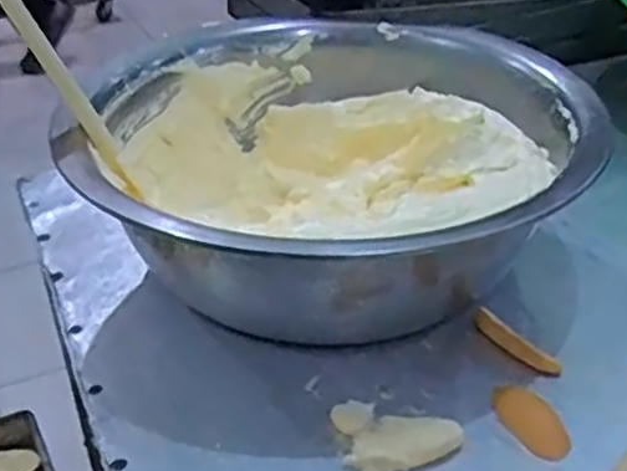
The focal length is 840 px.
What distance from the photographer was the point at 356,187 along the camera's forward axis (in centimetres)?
76.0

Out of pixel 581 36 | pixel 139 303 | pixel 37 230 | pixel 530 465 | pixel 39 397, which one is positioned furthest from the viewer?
pixel 39 397

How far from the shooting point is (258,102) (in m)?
0.942

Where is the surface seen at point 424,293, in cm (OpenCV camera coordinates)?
(9.0, 4.7, 67.7)

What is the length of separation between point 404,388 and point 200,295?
0.201 metres

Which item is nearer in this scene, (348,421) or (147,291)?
(348,421)

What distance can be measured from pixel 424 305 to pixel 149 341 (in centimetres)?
23.9

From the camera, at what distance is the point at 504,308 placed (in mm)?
750

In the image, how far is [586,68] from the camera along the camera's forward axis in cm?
114.4

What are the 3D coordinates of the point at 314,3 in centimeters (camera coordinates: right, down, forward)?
(0.1, -28.8, 104.9)

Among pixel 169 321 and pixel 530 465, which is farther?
pixel 169 321

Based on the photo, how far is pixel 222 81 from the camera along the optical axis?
0.912 metres

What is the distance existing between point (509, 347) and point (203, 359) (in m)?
0.256

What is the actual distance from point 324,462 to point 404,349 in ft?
0.475

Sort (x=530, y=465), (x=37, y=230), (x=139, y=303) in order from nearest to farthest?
1. (x=530, y=465)
2. (x=139, y=303)
3. (x=37, y=230)

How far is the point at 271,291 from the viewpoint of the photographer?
0.680 m

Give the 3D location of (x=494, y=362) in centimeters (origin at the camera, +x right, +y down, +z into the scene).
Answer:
(14.9, 10.4, 68.7)

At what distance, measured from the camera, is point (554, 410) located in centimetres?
62.8

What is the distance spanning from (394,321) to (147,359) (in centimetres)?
21.1

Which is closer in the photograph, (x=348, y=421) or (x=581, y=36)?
(x=348, y=421)

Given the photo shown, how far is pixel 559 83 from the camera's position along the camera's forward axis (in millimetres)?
774

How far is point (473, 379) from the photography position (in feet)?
2.207

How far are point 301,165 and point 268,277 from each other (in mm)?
287
